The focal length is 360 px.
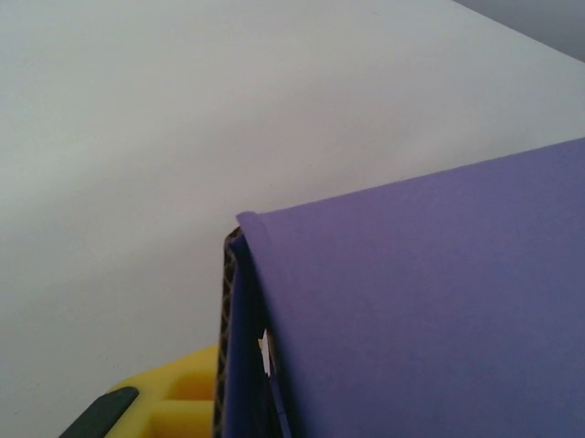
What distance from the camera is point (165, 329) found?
135 millimetres

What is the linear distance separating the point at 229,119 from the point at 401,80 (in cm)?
16.1

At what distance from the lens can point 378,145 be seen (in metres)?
0.23

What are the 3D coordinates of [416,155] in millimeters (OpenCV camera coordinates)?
(84, -42, 236)

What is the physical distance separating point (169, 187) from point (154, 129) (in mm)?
47

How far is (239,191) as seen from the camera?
187 millimetres

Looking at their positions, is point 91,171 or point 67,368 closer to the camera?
point 67,368

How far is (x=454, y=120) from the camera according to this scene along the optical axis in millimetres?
273

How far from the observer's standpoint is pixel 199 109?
0.22 metres

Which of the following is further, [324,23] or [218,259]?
[324,23]

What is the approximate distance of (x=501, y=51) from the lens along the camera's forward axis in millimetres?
387

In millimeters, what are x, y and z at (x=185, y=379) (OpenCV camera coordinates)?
(-20, 30, 67)

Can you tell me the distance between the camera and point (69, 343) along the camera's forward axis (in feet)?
0.41

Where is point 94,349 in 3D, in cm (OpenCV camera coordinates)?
(-6.9, 4.7, 12.6)

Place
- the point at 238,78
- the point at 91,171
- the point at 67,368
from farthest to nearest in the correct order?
the point at 238,78 → the point at 91,171 → the point at 67,368

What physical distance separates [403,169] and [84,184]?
0.586 ft

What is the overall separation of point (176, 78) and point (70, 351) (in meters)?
0.18

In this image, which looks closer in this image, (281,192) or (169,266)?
(169,266)

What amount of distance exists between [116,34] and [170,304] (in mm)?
225

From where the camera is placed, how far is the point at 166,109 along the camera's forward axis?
0.715 feet

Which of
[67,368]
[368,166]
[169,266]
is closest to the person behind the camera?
[67,368]

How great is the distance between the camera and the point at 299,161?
21.0cm

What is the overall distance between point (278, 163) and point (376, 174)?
0.06 m
